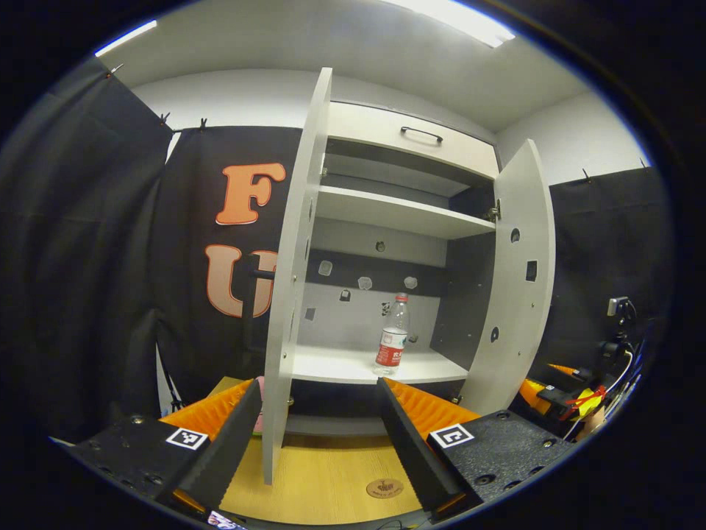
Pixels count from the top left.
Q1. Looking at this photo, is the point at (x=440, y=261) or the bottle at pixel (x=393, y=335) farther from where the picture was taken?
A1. The point at (x=440, y=261) is farther.

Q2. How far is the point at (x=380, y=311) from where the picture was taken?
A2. That's 0.778 m.

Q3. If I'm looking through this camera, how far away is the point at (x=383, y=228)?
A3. Somewhere near 0.801 m.

